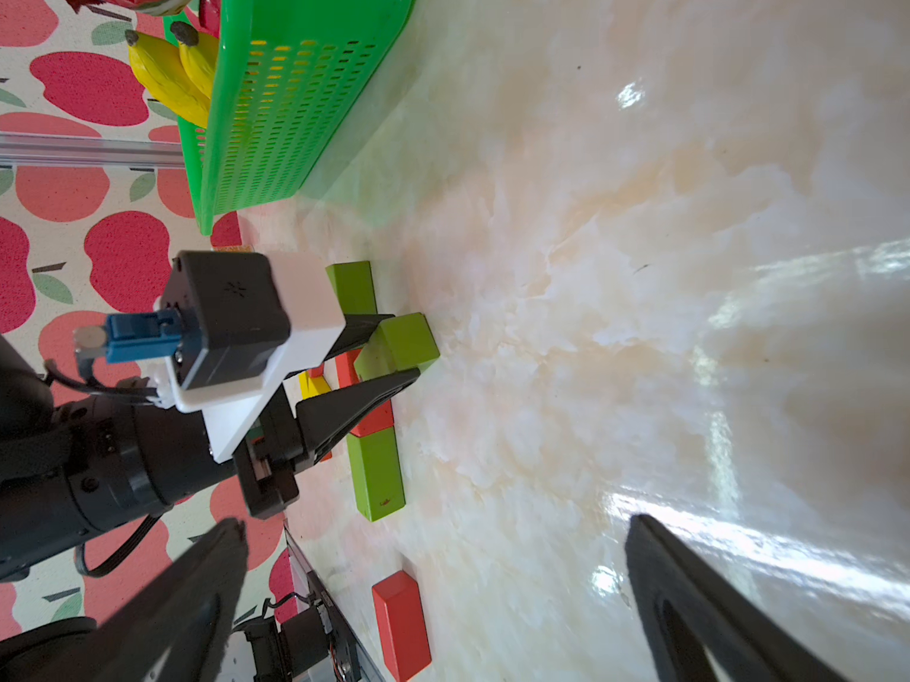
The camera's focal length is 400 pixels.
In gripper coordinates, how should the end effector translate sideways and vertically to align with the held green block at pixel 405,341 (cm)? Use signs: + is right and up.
[-1.7, -3.1]
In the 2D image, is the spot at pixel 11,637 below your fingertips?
yes
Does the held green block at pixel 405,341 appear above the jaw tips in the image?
yes
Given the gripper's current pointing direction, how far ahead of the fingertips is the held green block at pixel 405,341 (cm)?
14.4
